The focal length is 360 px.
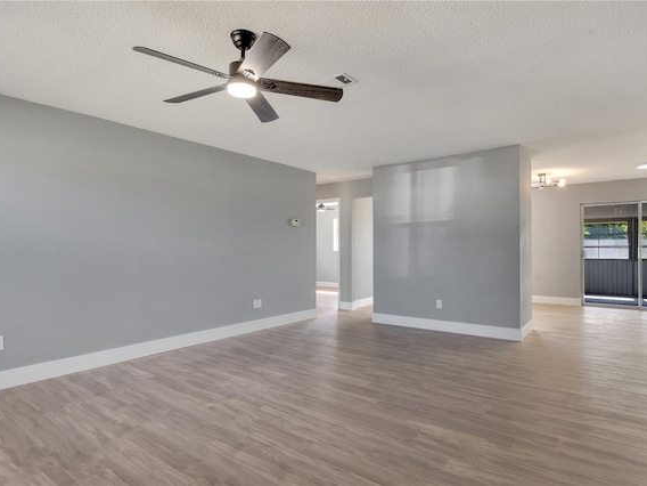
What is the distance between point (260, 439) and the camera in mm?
2298

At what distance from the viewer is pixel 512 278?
4843 millimetres

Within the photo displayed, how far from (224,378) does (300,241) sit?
3187 millimetres

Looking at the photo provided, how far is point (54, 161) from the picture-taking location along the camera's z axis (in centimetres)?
342

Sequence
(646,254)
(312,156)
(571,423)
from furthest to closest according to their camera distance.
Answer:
1. (646,254)
2. (312,156)
3. (571,423)

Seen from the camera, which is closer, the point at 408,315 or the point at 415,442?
the point at 415,442

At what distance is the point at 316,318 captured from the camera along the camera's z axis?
632cm

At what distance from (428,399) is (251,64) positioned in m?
2.76

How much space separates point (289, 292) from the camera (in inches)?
236

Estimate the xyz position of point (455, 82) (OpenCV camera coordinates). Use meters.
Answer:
(1.06, -1.29, 2.91)

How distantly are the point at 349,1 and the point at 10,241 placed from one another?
3.42 m

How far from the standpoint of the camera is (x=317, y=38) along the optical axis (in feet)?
7.54

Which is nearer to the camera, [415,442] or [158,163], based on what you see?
[415,442]

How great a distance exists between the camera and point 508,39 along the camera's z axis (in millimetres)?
2303

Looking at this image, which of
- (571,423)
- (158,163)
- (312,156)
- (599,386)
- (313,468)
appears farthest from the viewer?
(312,156)

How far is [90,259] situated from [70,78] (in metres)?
1.73

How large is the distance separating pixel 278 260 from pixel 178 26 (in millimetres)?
3987

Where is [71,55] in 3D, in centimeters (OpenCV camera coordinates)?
(-177, -131, 248)

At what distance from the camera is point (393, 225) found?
19.4 ft

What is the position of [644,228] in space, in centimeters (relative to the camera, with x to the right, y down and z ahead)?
(637, -28, 728)

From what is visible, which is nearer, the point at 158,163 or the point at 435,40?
the point at 435,40

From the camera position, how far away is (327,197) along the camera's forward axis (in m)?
7.71

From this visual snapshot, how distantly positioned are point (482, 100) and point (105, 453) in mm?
3924
